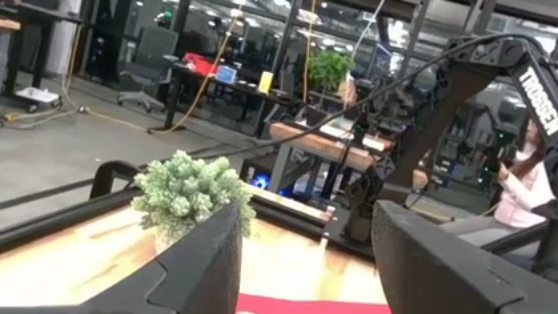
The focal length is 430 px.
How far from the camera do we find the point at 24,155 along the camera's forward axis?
2965 mm

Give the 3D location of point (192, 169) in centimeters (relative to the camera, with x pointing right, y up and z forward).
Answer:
(-10.7, -1.5, 52.9)

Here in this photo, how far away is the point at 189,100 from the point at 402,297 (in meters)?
4.709

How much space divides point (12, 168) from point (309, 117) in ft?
6.268

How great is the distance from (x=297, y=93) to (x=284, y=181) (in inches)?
71.80

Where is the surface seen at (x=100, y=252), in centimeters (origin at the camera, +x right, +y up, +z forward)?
(-22.3, -11.8, 53.1)

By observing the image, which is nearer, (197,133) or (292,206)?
(292,206)

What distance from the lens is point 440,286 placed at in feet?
0.242

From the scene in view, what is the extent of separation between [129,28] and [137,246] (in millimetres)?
4704

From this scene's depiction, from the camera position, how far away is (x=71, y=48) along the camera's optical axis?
466.6cm

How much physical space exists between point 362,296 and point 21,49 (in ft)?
13.032

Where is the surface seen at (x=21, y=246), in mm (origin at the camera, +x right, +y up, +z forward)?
(-298, -104, 489)

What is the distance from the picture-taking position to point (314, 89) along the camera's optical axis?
2807mm

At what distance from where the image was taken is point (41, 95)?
4.045 metres

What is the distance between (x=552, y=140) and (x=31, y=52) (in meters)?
4.259

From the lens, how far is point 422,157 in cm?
71.5

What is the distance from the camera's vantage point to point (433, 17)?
4294 millimetres

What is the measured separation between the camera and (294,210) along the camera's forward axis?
2.856 feet

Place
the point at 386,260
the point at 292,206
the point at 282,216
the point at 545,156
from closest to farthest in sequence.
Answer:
the point at 386,260 < the point at 545,156 < the point at 282,216 < the point at 292,206

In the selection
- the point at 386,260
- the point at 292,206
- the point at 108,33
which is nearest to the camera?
the point at 386,260

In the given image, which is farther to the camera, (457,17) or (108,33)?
(108,33)

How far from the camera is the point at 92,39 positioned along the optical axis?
4.848 metres

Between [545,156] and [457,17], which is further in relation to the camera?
[457,17]
